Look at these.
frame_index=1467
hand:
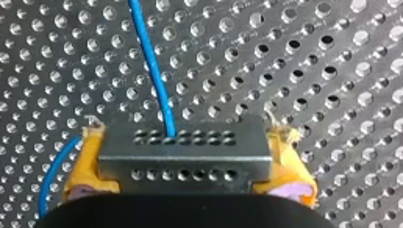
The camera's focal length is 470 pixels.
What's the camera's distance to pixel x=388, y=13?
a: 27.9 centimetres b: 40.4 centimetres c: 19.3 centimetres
a
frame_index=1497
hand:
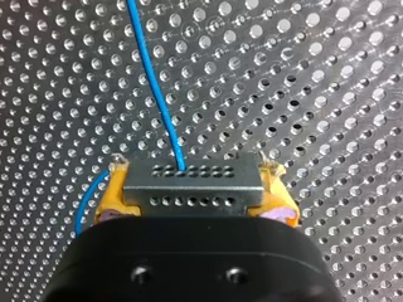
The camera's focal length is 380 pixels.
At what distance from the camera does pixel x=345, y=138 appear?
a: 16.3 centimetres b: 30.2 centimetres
b
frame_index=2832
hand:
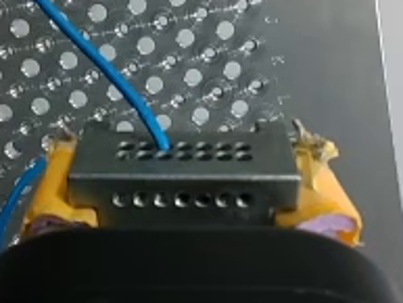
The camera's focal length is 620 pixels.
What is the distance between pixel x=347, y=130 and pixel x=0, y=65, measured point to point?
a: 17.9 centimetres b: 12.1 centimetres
a
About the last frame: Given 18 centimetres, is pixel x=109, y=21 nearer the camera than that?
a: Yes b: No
b
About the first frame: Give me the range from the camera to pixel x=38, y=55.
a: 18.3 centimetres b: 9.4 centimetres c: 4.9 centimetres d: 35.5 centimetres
d
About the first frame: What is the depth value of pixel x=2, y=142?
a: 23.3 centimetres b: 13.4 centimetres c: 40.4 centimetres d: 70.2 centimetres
c
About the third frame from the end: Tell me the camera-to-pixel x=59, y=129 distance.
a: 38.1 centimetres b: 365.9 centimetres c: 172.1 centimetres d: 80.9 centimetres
a
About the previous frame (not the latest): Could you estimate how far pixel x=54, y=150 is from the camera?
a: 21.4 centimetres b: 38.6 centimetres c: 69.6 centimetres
b
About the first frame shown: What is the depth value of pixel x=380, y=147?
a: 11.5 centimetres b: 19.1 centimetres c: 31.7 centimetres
c
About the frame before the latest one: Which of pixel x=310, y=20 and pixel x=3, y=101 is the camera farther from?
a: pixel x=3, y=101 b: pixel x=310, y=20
a
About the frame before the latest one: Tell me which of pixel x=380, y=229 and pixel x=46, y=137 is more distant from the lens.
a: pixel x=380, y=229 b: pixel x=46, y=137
b
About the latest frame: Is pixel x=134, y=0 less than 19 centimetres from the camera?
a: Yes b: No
b
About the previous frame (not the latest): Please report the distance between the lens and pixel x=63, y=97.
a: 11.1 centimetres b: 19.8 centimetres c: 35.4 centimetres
c
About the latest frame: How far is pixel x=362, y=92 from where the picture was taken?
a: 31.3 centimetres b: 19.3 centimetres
a
